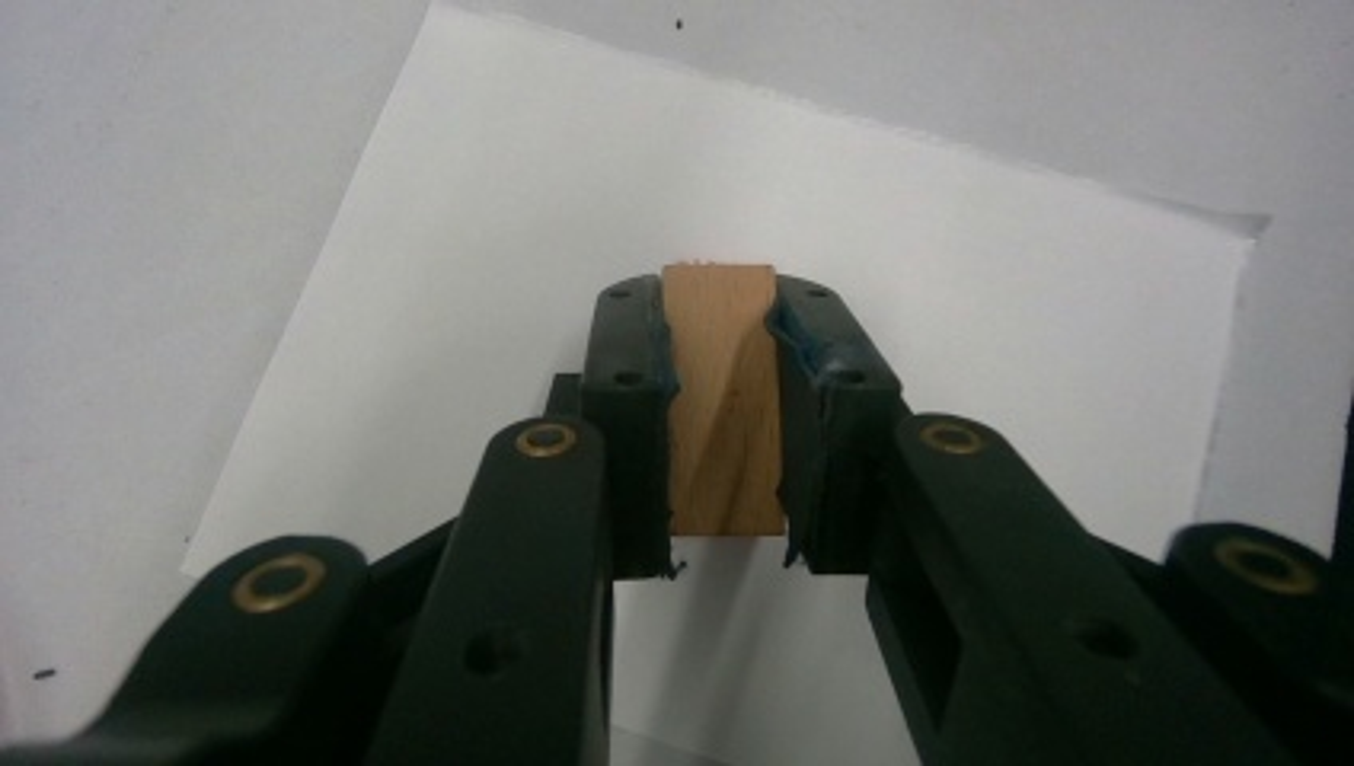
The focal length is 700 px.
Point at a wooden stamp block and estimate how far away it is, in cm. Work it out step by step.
Location: (723, 397)
Opposite edges: (717, 261), (728, 533)
Apparent size = sqrt((728 - 717)^2 + (533 - 261)^2) = 272 px
Actual size ≈ 3.9 cm
Depth = focal length * actual size / apparent size = 700 * 3.9 / 272 = 10.0 cm
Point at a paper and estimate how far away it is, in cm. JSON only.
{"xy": [988, 320], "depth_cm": 11.4}
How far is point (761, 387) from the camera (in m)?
0.100
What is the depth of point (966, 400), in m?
0.111
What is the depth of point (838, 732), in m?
0.102
